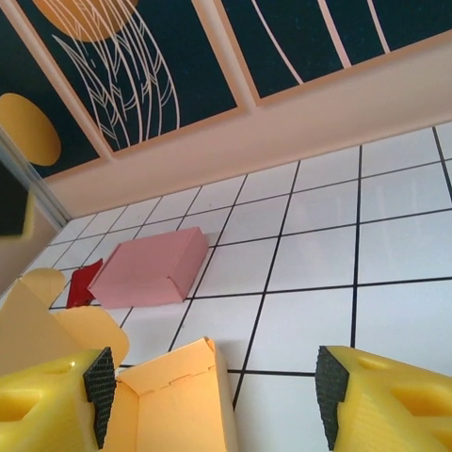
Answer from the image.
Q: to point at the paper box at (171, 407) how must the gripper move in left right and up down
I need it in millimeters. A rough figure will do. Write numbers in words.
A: Left by thirty-six millimetres, down by two hundred forty-two millimetres.
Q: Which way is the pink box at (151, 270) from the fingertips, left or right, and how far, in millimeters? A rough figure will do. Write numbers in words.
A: Left by seventy-six millimetres.
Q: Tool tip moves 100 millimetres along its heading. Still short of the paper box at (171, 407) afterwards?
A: Yes.
